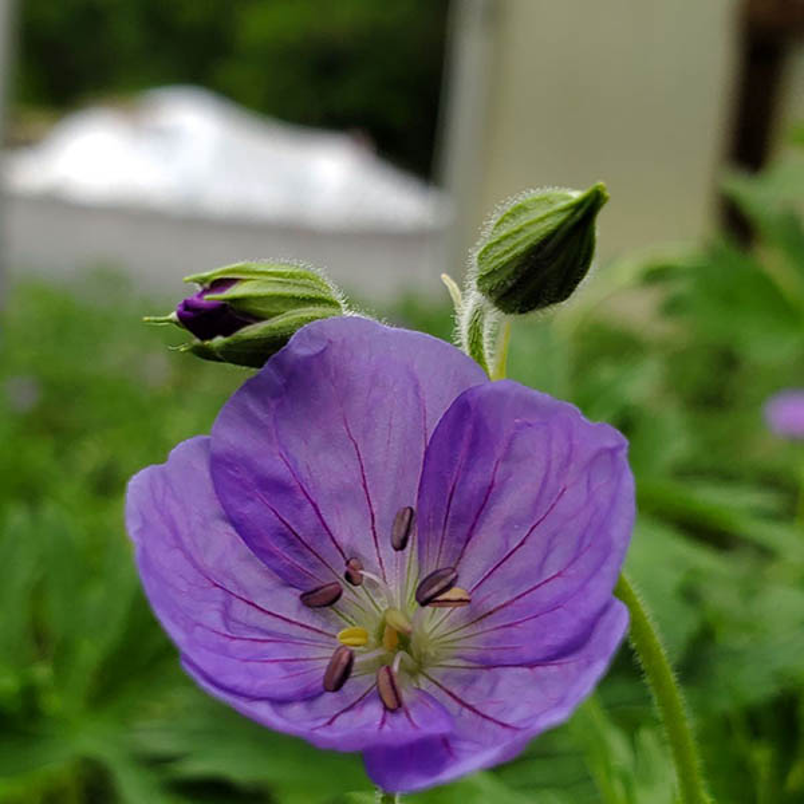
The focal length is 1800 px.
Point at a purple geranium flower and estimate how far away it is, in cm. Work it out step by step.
Pixel: (389, 551)
Endpoints: (131, 491), (622, 607)
Size in the image = sqrt((622 - 131)^2 + (607 - 491)^2) = 505 px
True size: about 3.9 cm
Depth = focal length * true size / size in the image = 1800 * 3.9 / 505 = 13.9 cm
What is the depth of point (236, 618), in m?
0.14
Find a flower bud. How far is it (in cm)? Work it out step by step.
Pixel: (252, 310)
Endpoints: (146, 319), (337, 291)
Size in the image = sqrt((337 - 146)^2 + (319 - 291)^2) = 193 px
True size: about 1.5 cm
Depth = focal length * true size / size in the image = 1800 * 1.5 / 193 = 14.0 cm
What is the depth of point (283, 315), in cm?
14.0
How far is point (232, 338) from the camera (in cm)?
13.9
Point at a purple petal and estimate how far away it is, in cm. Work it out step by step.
Pixel: (523, 521)
Endpoints: (517, 385), (528, 661)
Size in the image = sqrt((528 - 517)^2 + (661 - 385)^2) = 276 px
True size: about 2.1 cm
Depth = focal length * true size / size in the image = 1800 * 2.1 / 276 = 13.7 cm
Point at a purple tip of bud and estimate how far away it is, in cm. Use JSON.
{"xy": [211, 312], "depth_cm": 13.9}
